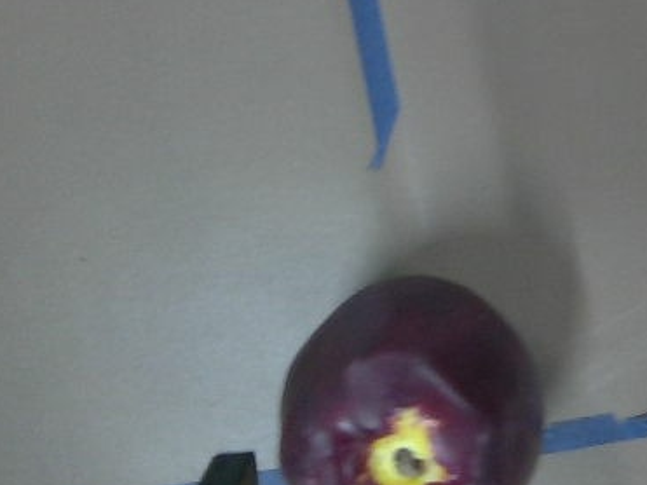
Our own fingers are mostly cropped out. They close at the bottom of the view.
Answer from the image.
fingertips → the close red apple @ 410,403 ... 5 cm.
